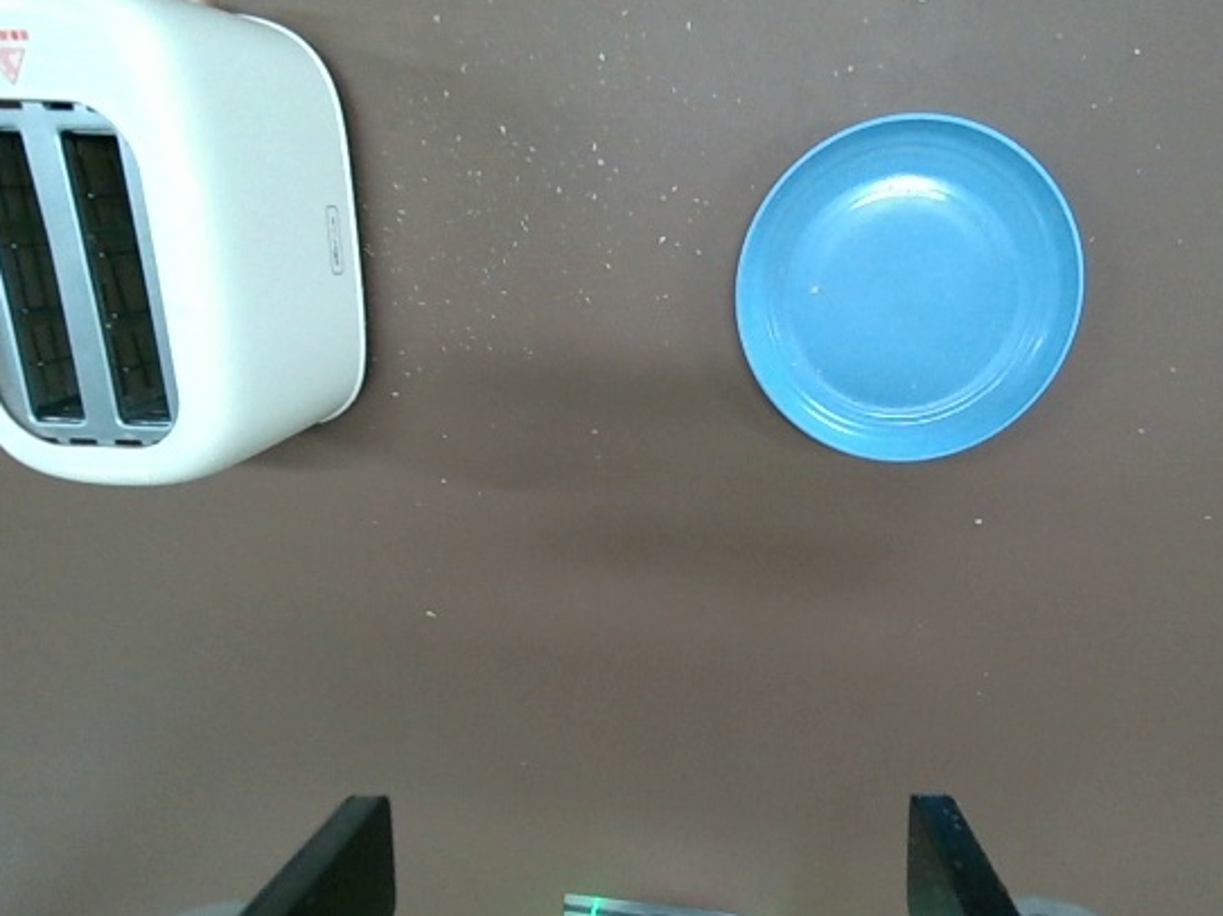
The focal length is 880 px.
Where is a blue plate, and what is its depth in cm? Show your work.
Position in the image: (910, 271)
Opposite edges: (736, 287), (1081, 287)
Size in the image = 1081 - 736 = 345 px
Physical size ~ 19.6 cm
Depth = focal length * physical size / size in the image = 880 * 19.6 / 345 = 50.0 cm
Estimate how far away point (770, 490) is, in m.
0.570
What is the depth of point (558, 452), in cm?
56.9
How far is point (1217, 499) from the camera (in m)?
0.556
